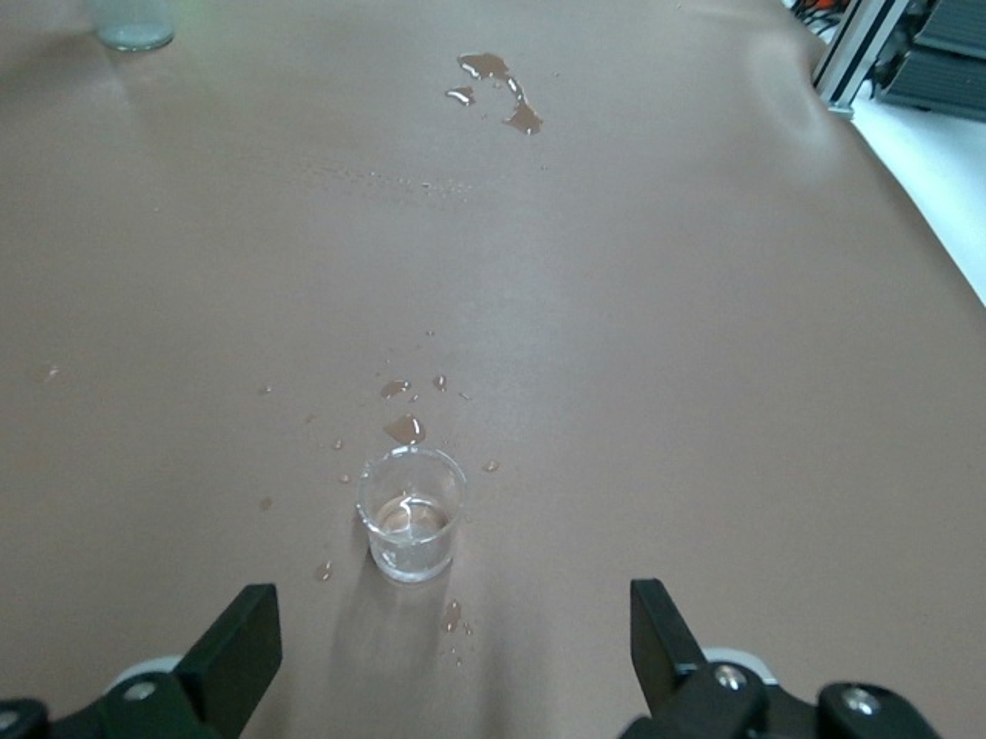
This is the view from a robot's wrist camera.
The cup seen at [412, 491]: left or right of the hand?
left
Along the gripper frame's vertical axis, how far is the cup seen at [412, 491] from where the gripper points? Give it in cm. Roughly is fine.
down 3 centimeters
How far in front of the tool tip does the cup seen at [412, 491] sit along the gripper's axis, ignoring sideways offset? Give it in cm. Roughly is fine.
approx. 17 centimeters
